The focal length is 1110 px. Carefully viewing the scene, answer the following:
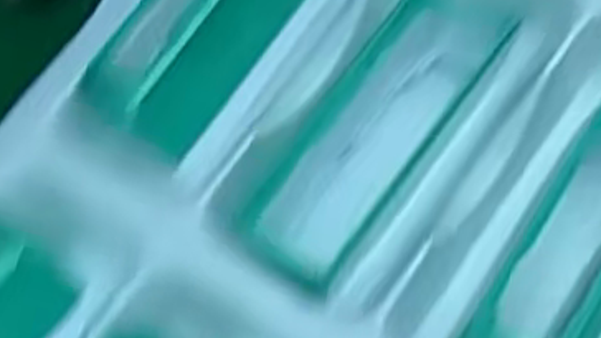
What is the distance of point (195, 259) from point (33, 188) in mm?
45

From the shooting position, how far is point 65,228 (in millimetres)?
263

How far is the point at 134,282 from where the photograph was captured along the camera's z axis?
0.816ft

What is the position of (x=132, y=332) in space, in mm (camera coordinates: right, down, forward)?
(-37, 36, 247)

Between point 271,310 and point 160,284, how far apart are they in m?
0.03

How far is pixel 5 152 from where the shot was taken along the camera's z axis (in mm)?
269

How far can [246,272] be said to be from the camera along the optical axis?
0.814 feet

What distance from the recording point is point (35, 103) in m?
0.28

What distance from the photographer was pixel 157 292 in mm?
248

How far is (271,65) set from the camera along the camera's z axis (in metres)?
0.28

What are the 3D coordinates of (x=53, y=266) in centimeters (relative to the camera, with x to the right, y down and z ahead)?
(-5.9, 2.3, 26.1)

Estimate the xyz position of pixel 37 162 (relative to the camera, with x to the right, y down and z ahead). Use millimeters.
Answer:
(-64, -2, 265)

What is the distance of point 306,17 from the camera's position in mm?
280

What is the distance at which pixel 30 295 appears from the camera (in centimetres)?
25.9
